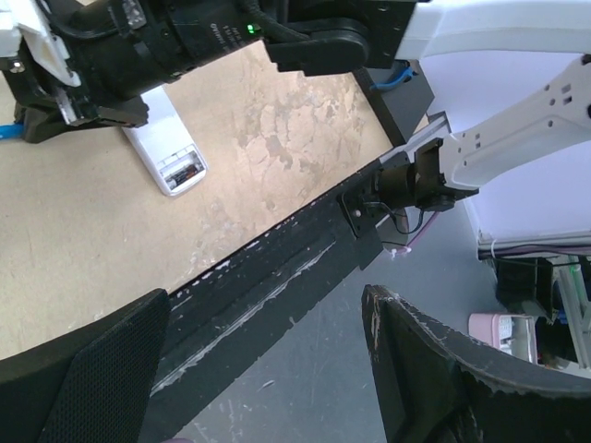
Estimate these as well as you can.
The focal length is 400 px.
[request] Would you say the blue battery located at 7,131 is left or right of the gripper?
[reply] left
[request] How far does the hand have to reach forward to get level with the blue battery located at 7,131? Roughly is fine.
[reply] approximately 17 centimetres
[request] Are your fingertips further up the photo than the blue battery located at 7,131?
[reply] no
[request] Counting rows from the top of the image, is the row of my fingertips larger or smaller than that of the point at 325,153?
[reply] larger
